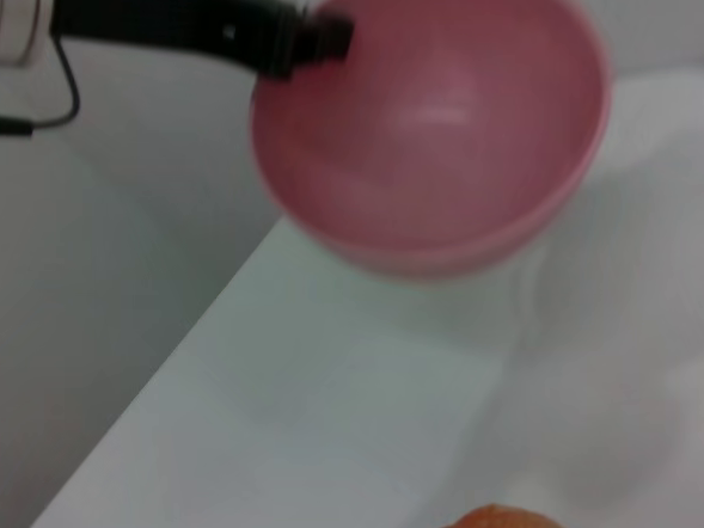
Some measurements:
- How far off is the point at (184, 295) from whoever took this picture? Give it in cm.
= 129.2
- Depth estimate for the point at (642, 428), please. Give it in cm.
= 38.5
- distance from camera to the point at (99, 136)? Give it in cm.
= 104.9
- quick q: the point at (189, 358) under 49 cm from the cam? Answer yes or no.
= No
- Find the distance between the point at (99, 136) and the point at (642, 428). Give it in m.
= 0.883
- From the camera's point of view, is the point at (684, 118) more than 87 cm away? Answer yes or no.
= No
